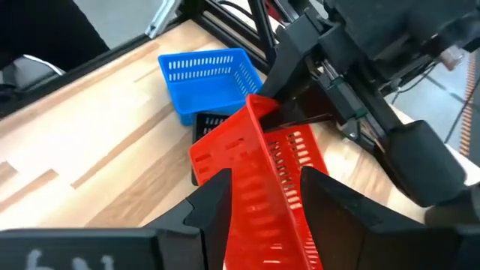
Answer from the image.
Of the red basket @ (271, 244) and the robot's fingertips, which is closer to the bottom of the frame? the red basket @ (271, 244)
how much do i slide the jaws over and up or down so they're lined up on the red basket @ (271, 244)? 0.5 cm right / 4.4 cm down
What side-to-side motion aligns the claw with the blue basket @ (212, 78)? 6.7 cm left
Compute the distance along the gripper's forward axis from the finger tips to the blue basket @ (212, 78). ~37.0 cm
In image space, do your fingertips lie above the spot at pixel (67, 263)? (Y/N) Y
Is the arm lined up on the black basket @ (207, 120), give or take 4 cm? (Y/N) N
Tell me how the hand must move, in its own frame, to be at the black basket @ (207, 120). 6.3 cm left / 5.0 cm down / 25.1 cm forward
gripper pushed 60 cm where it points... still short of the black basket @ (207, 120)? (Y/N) N
